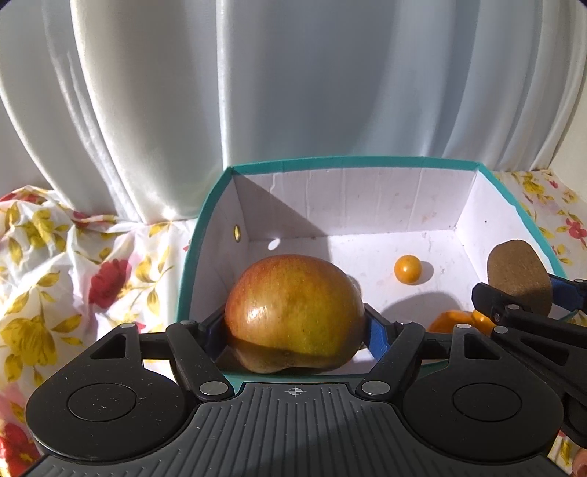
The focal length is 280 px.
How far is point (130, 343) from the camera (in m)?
0.08
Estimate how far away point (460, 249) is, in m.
0.30
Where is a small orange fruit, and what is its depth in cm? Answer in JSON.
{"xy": [407, 269], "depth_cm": 26.3}
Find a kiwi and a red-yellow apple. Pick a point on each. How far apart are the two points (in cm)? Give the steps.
Kiwi: pixel (519, 281), depth ≈ 12.0 cm
Red-yellow apple: pixel (294, 312), depth ≈ 9.8 cm
Offset across the image ≈ 13.3 cm
Depth offset = 12.0 − 9.8 = 2.2 cm
Straight-line distance = √(offset across the image² + depth offset²) = √(13.3² + 2.2²) = 13.5 cm
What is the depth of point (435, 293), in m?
0.27
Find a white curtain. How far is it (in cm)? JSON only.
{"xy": [294, 92], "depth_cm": 28.4}
